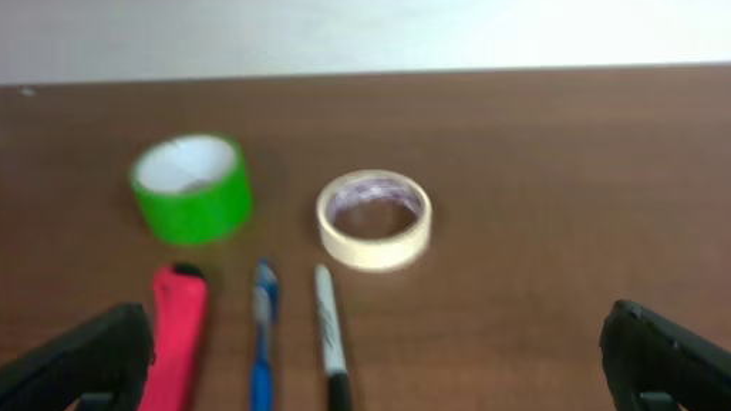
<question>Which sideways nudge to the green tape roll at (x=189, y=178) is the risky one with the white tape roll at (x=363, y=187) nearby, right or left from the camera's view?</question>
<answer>Right.</answer>
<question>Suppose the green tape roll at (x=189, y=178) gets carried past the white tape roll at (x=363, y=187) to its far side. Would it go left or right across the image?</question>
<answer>Right.</answer>
